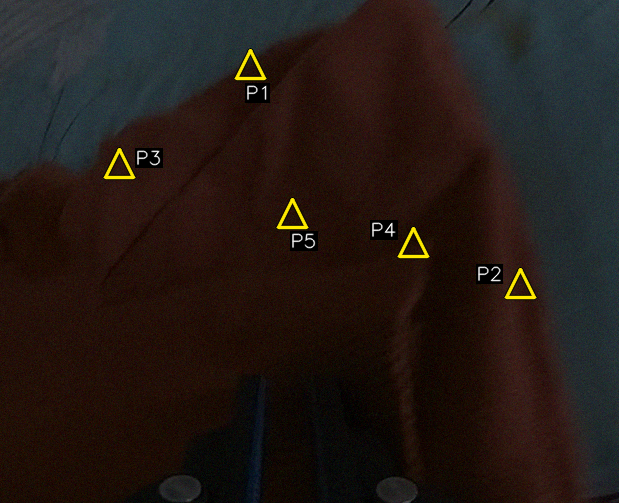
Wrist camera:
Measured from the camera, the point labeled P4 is 137 mm away.
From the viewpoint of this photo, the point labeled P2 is 118 mm away.
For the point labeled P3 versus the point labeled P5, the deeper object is the point labeled P3.
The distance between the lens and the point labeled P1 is 208 mm.
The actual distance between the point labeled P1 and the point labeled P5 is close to 77 mm.
